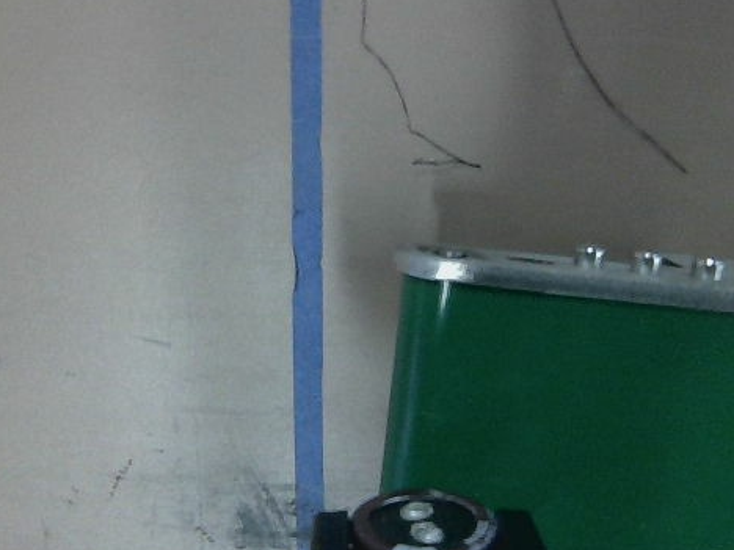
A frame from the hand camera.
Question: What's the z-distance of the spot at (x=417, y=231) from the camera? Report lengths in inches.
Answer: The spot at (x=417, y=231) sits about 9.5in away.

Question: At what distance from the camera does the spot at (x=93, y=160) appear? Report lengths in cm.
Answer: 24.5cm.

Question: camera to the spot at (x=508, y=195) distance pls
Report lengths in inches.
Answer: Roughly 9.4in from the viewpoint.

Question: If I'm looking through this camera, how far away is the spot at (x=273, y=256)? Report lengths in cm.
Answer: Around 24.6cm.

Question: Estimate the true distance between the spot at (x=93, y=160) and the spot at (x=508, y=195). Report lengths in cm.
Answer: Close to 13.9cm.

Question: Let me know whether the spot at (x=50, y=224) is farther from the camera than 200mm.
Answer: yes

